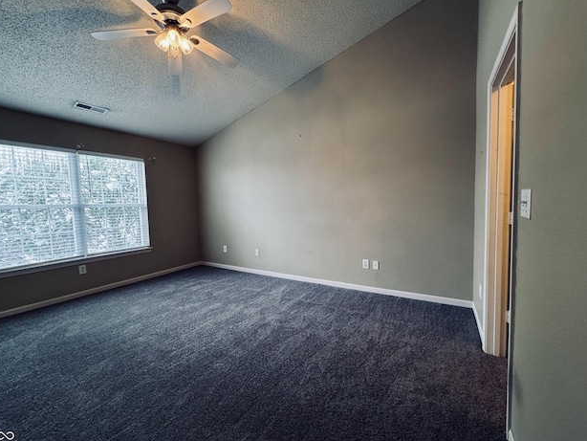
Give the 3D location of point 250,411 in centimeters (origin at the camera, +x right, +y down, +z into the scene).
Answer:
(-25, 114, 160)

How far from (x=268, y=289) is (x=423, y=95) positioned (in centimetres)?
310

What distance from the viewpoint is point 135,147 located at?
429cm

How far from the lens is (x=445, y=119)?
2.90m

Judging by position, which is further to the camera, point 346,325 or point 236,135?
point 236,135

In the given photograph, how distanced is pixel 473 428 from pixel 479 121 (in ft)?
8.25

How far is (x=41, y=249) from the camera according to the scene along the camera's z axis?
3331mm

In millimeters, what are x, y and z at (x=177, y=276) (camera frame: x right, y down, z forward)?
(-1983, 961, 4549)

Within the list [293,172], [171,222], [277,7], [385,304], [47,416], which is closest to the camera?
[47,416]

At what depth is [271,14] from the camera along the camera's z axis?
2.58 m

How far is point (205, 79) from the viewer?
3.32 m

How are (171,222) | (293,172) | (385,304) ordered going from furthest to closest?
(171,222)
(293,172)
(385,304)

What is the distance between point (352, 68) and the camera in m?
3.40

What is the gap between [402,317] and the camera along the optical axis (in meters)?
2.77

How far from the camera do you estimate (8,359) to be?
2213 mm

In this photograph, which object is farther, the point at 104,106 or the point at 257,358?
the point at 104,106

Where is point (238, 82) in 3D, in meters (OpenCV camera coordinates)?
(-0.73, -1.84, 3.55)

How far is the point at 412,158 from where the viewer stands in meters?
3.11

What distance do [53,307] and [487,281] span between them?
15.4 ft

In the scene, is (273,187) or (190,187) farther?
(190,187)

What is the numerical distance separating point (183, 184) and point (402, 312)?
4.27 meters

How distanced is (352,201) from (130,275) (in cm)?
363

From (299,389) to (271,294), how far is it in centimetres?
184
